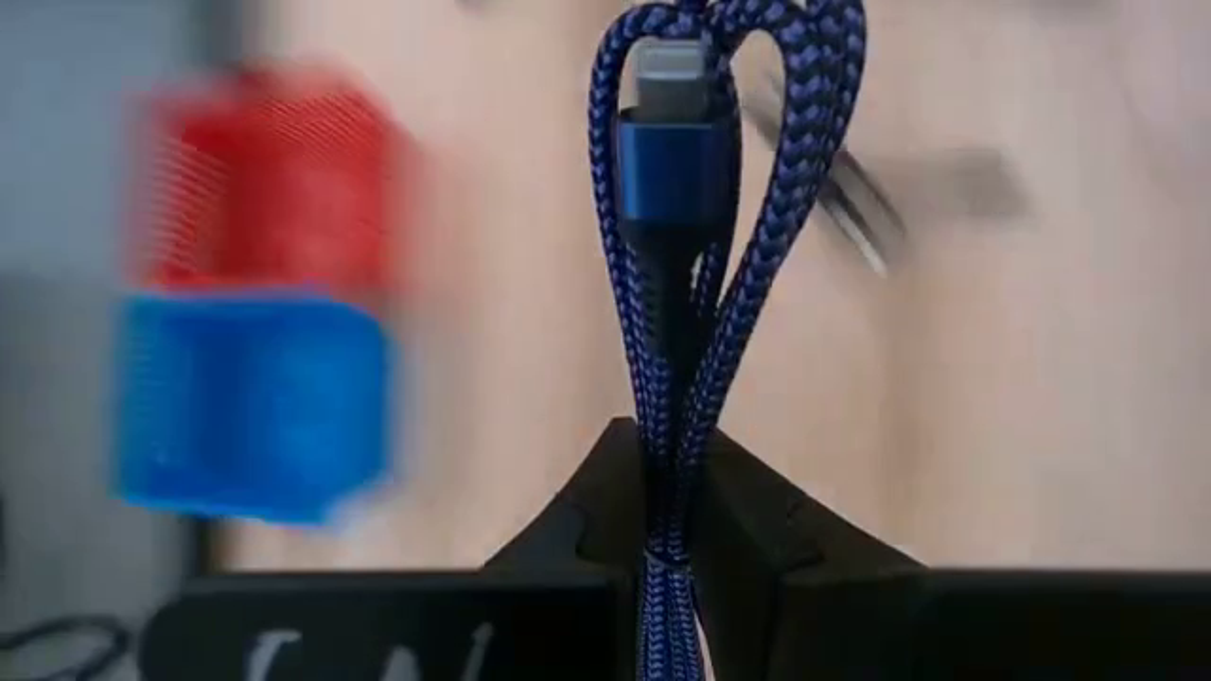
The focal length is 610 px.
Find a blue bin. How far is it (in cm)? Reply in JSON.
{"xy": [254, 375], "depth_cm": 38.4}
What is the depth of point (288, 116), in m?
0.342
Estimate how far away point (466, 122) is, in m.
0.365
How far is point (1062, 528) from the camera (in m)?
0.245
